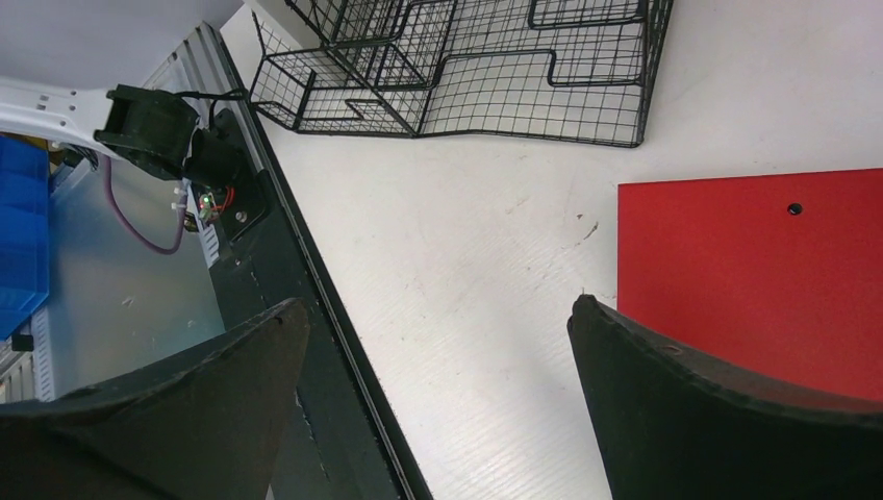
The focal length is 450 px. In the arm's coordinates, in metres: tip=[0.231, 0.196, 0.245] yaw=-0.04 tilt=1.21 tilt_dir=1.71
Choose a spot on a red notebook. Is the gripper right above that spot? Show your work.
Red notebook: at (752, 250)
Going straight down, the gripper lands at: (567, 352)
Error right in the image ~ 0.131 m
Error up in the image ~ 0.062 m
Image right, in the arm's axes = (cos(yaw), sin(yaw)) = (cos(-0.04), sin(-0.04)) = (0.999, -0.040)
Image up, in the arm's axes = (-sin(yaw), cos(yaw)) = (0.040, 0.999)
Move = error right * image right + error up * image up = 0.131 * (0.999, -0.040) + 0.062 * (0.040, 0.999) = (0.133, 0.057) m
Target = tip + move = (0.231, 0.196) + (0.133, 0.057) = (0.364, 0.253) m
Length of the move = sqrt(0.133**2 + 0.057**2) = 0.145 m
Lined up (within 0.02 m)? 0.145 >= 0.02, so no
